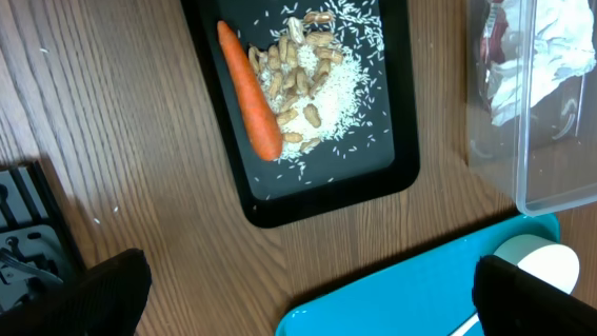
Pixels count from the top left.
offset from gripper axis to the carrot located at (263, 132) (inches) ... left 1.8 and down 2.3
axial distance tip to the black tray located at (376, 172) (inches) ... 10.6
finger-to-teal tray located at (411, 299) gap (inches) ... 17.2
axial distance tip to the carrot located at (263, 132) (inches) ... 8.9
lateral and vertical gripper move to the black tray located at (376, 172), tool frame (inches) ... right 2.8 and down 5.0
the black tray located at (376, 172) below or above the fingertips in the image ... above
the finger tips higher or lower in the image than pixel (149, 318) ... higher
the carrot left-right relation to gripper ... left
